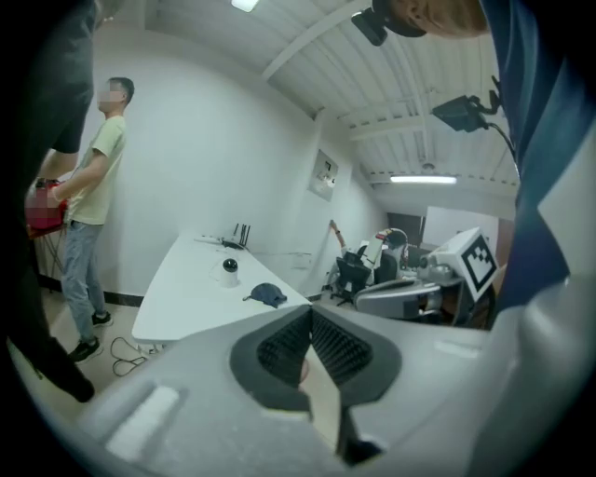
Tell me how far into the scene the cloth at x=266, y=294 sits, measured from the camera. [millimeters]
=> 474
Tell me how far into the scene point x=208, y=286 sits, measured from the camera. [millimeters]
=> 454
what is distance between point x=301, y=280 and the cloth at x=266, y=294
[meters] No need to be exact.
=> 1.38
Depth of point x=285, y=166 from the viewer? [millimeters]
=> 1583
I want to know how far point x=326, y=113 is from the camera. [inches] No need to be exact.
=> 63
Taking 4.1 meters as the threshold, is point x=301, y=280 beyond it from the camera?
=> nope
